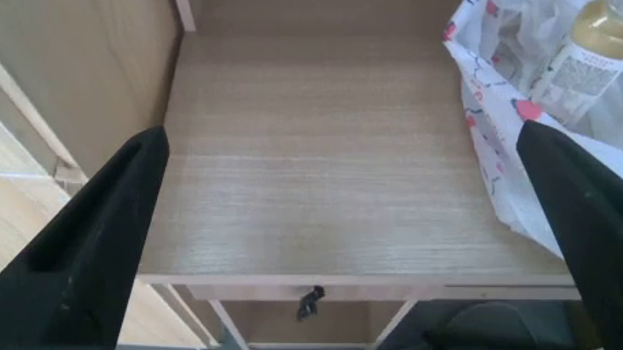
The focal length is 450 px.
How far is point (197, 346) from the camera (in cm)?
99.4
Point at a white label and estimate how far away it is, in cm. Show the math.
Pixel: (579, 73)
Edge pixels: (553, 58), (600, 93)
Size in the image = √((600 − 553)² + (93 − 58)²) = 59 px
Real size ≈ 5.7 cm
Depth = focal length × real size / size in the image = 450 × 5.7 / 59 = 43.5 cm
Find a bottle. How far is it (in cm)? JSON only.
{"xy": [604, 41], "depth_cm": 40.6}
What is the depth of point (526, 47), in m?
0.56
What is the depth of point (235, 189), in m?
0.47
